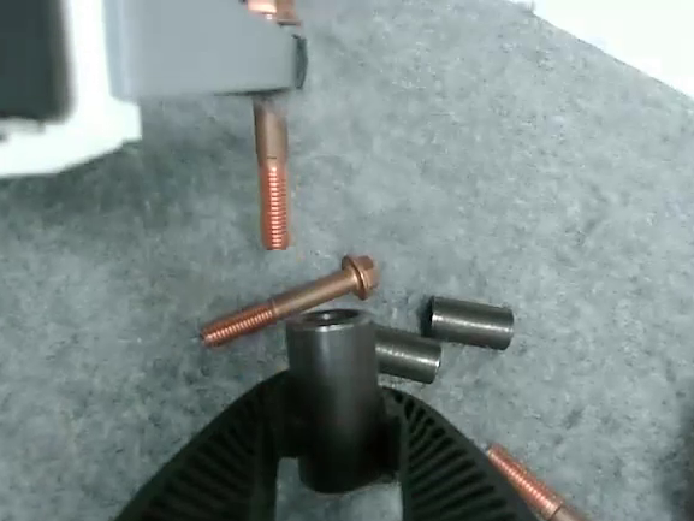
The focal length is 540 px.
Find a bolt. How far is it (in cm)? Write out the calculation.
Position in the image: (357, 277)
Edges: (213, 322), (377, 271)
Apparent span = sqrt((377 - 213)^2 + (322 - 271)^2) = 172 px
Real span: about 6.8 cm
Distance = focal length * real span / apparent span = 540 * 6.8 / 172 = 21.3 cm
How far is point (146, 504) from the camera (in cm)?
8.3
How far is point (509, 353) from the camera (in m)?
0.225
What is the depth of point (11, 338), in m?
0.191
